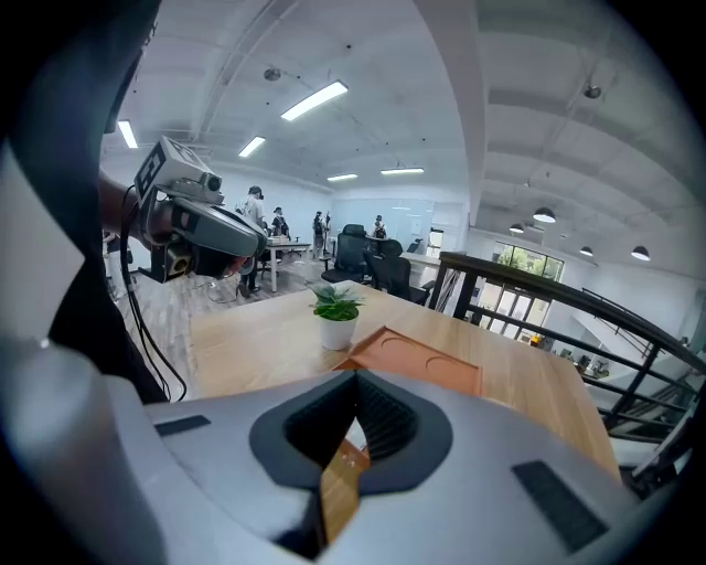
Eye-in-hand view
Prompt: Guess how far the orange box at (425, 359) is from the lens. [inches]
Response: 12.6 in.

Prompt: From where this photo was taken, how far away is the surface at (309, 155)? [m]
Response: 4.361 m.

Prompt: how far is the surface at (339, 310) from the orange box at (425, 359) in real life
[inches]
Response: 8.7 in.

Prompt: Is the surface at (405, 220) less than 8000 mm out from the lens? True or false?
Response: True.

